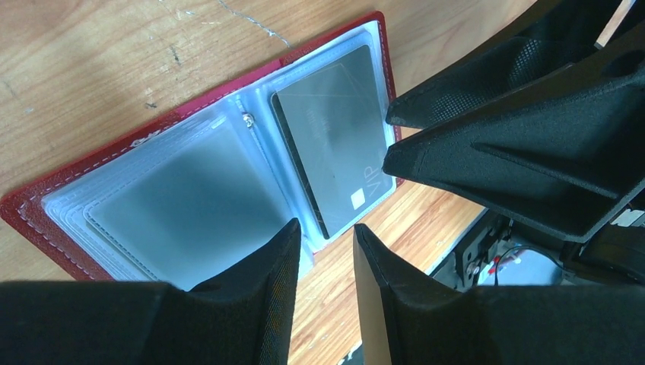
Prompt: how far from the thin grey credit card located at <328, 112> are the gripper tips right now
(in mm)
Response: I'd put it at 51 millimeters.

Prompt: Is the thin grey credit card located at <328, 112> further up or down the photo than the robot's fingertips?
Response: In the photo, the thin grey credit card located at <328, 112> appears further up.

